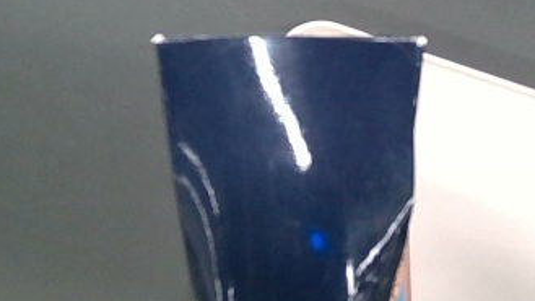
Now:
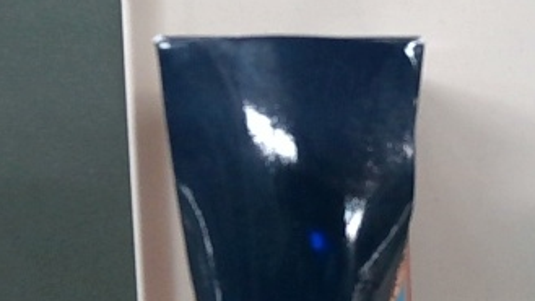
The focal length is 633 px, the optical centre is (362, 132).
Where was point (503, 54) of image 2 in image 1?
[459, 166]
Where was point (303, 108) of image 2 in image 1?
moved
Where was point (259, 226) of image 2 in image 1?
moved
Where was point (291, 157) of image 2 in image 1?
moved
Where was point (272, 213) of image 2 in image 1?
moved
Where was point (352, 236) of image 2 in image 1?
moved
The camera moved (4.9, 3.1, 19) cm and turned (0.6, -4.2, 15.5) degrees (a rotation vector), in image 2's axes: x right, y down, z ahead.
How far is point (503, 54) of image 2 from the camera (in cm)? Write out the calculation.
Match in image 1: (459, 166)
Lens distortion: small
With the camera's turn undone = (459, 166) rotated by (-0.6, 4.2, -15.5) degrees = (513, 139)
Parallax in y = 139 - 54 = 85 px
Pixels from centre = 139 - 132 = 7 px
Depth = (focal length * move down - pixels from centre * move ahead) / parallax = (633 * 3.1 - 7 * 19) / 85 = (1962.3 - 133) / 85 = 1829.3 / 85 = 21.5 cm
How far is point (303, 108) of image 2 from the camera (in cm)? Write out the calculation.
Match in image 1: it moved, so can't triangulate
Estimated depth ≈ 11.0 cm
